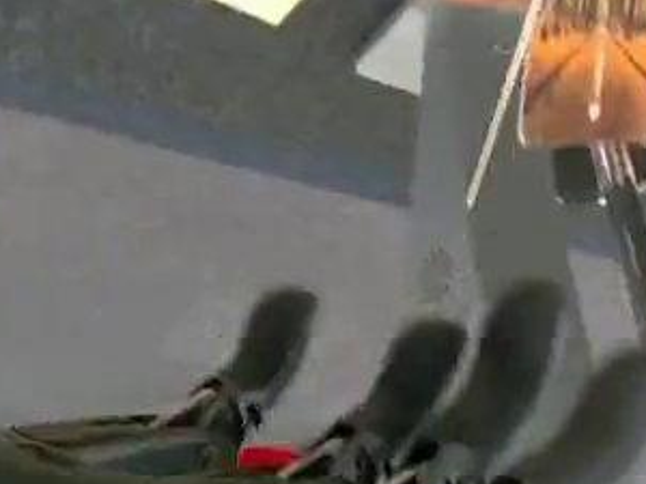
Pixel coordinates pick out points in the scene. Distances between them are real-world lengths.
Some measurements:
### How far apart, point to point, are the point at (207, 336) and the point at (384, 50)?
About 4.1ft, straight-line.

### Say the depth of the point at (263, 100).
Maybe 6.2ft.

### Between the point at (302, 50) and the point at (263, 100), what's the distance?
It's about 0.5ft.

### is the point at (302, 50) closer than 3ft to the camera
Yes or no?
no

